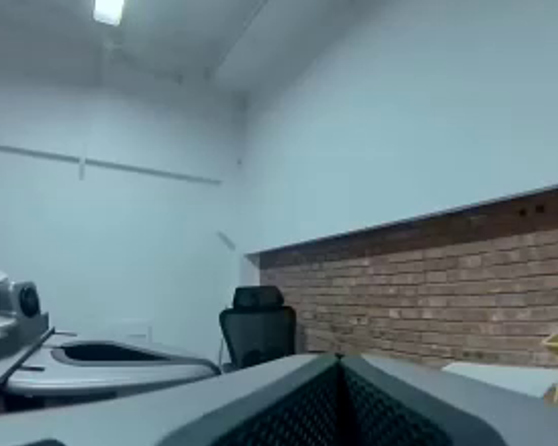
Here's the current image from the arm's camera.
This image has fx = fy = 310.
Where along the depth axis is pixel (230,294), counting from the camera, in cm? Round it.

Close to 306 centimeters.

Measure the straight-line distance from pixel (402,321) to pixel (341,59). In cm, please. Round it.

Best guess: 171 centimeters.

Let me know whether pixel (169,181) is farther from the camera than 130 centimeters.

yep

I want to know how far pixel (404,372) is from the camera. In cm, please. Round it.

Maybe 9 centimeters.

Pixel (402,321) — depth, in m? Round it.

Depth: 1.48 meters.

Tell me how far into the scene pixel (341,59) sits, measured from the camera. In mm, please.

Pixel (341,59) sits about 1908 millimeters away.

